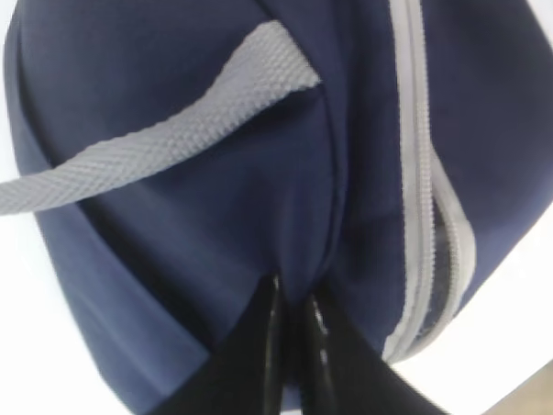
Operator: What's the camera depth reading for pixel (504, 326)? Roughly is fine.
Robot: 38 cm
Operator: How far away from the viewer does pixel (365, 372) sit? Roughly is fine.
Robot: 8 cm
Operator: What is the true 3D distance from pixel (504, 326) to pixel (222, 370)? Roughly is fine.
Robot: 37 cm
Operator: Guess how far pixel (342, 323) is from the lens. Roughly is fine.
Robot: 9 cm
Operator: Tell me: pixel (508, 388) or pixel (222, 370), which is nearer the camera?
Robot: pixel (222, 370)
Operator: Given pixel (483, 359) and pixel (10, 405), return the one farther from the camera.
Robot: pixel (483, 359)
